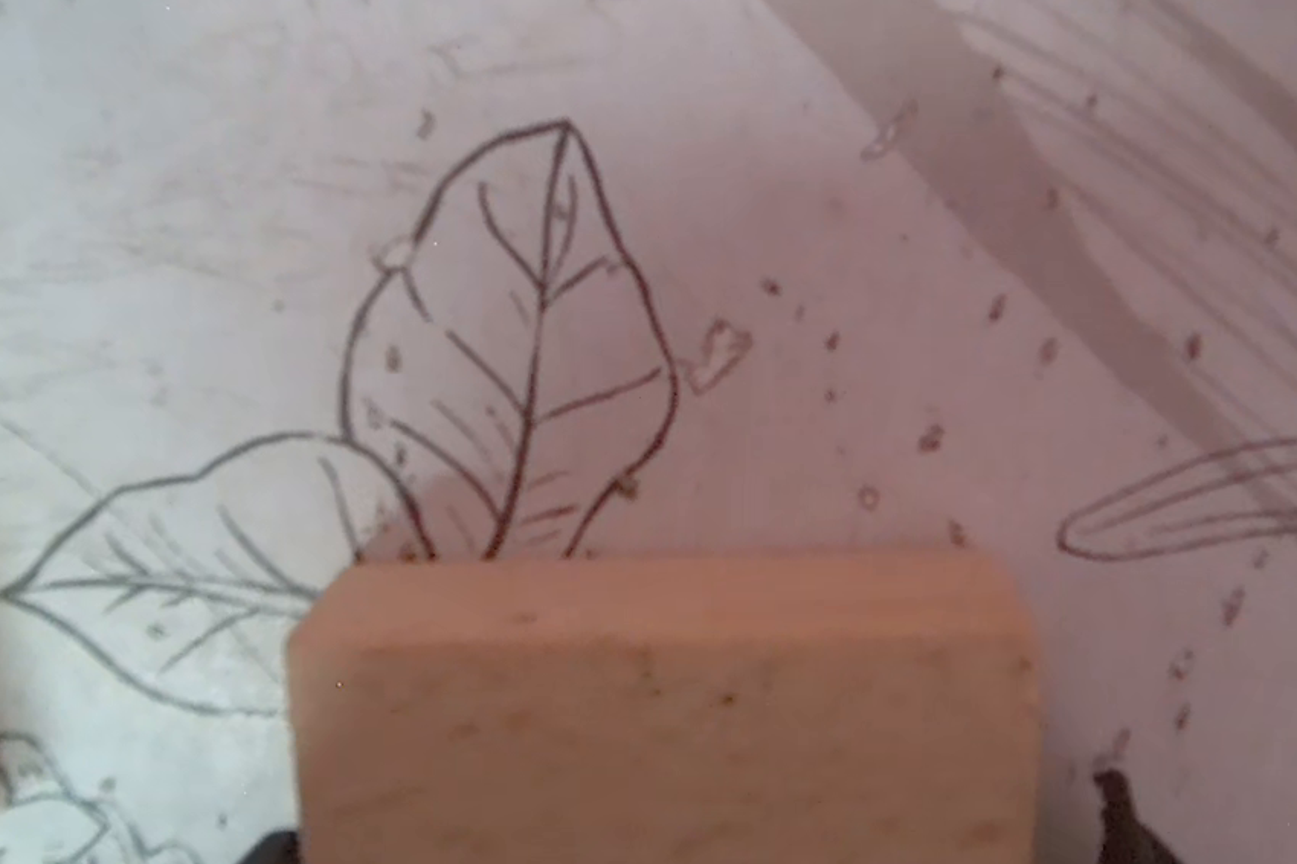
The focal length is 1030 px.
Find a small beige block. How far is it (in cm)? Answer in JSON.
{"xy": [629, 767], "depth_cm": 8.2}
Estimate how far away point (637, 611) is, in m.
0.085
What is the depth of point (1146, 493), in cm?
9.4
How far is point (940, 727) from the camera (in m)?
0.081
